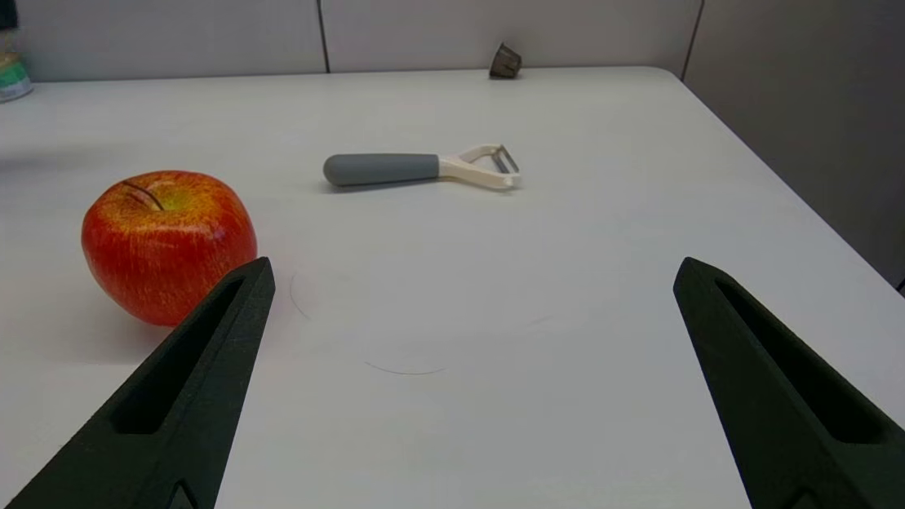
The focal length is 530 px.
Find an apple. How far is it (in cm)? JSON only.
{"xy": [169, 245], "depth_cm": 26.6}
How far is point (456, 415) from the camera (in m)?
0.268
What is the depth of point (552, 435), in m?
0.257
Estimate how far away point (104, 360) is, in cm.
30.4
